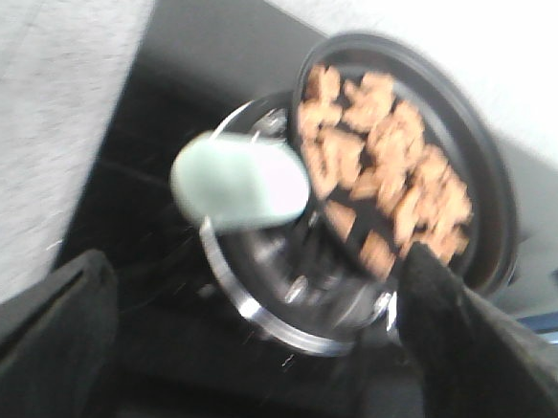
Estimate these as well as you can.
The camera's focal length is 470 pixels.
Q: what depth is the spot at (213, 347) at
A: Estimated at 0.25 m.
Q: what depth is the spot at (34, 327) at
A: Estimated at 0.07 m.
Q: what depth is the spot at (200, 105) at
A: Estimated at 0.30 m.
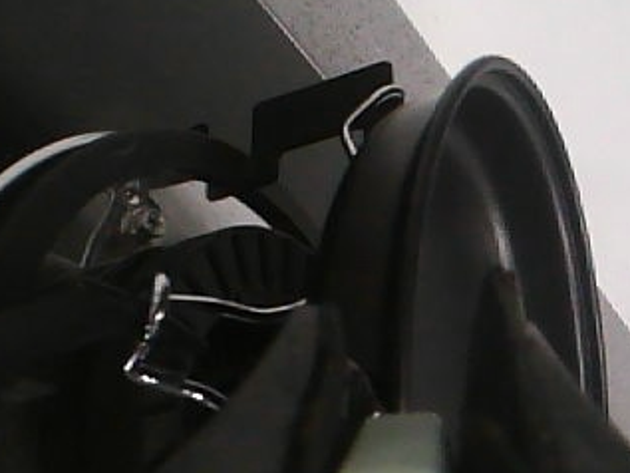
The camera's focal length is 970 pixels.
Q: what depth is the spot at (475, 181) at
A: Estimated at 0.27 m.
Q: what depth is the spot at (100, 201) at
A: Estimated at 0.25 m.
Q: what depth is the spot at (144, 332) at
A: Estimated at 0.19 m.
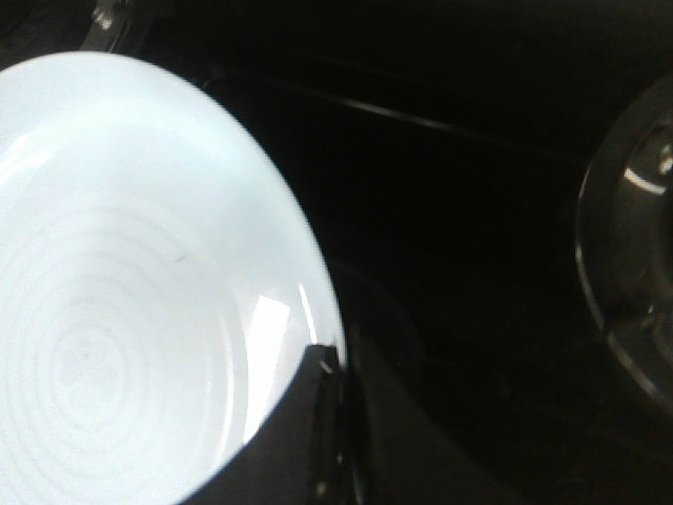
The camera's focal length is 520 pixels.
Q: what depth is the spot at (181, 188) at
A: Estimated at 0.14 m.
Q: what depth is the spot at (345, 153) at
A: Estimated at 0.26 m.
Q: what depth is the spot at (328, 475) at
A: Estimated at 0.07 m.
